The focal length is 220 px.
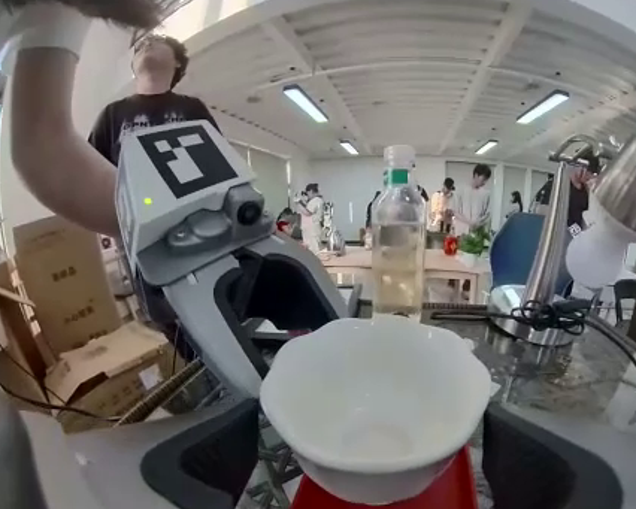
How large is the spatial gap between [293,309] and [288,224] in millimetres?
4822

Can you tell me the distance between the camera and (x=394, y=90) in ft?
9.685

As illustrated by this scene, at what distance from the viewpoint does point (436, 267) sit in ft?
4.522

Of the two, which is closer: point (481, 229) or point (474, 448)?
point (474, 448)

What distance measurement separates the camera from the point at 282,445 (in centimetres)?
14.4

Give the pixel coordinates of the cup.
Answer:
(375, 400)

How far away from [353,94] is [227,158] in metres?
3.973

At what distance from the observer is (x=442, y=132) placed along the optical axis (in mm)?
4204

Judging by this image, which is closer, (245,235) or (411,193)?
(245,235)

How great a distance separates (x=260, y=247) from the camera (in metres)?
0.172

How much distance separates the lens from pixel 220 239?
14.9 centimetres

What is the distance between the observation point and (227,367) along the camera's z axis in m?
0.108

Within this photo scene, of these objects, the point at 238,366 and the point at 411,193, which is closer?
the point at 238,366

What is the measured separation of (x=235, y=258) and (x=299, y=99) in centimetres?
329.6

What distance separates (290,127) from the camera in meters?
4.715

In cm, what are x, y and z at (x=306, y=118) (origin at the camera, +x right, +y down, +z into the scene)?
(-29.1, -261.6, 422.5)

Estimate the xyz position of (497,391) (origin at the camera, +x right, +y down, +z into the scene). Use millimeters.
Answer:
(175, 133, 151)

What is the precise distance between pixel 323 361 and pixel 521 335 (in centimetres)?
28.8
